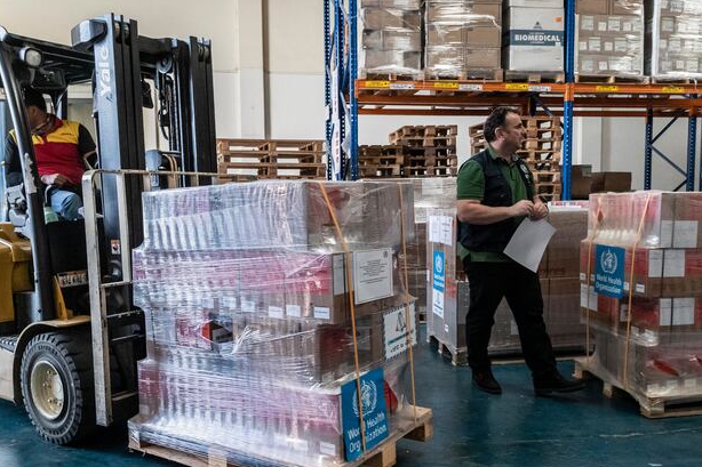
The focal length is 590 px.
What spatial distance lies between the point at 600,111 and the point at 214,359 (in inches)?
326

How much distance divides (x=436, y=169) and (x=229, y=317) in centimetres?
531

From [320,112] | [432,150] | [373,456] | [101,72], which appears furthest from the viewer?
[320,112]

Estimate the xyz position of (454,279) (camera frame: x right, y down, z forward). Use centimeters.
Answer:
(93, 41, 526)

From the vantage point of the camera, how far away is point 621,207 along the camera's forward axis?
4252mm

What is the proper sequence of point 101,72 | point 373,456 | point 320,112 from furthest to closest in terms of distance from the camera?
point 320,112 → point 101,72 → point 373,456

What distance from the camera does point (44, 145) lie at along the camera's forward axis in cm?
390

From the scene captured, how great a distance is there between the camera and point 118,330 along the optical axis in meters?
3.65

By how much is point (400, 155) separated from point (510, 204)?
3446 mm

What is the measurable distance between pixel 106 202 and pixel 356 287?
1.88 m

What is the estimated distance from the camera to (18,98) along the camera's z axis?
3.40 meters

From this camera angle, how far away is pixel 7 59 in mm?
3431

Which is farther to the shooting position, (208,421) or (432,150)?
(432,150)

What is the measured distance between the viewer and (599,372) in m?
4.31

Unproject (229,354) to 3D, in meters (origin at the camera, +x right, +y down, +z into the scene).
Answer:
(-0.60, 0.60, 2.90)

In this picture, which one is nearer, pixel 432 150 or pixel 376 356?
pixel 376 356

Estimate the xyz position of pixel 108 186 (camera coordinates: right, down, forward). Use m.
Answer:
(-1.51, -0.29, 3.66)

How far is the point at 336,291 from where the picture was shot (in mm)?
2608

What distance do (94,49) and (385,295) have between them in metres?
2.39

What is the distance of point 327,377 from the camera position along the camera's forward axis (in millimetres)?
2654

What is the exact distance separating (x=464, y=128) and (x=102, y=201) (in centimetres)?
905

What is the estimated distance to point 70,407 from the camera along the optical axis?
340cm

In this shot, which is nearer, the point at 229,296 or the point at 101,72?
the point at 229,296
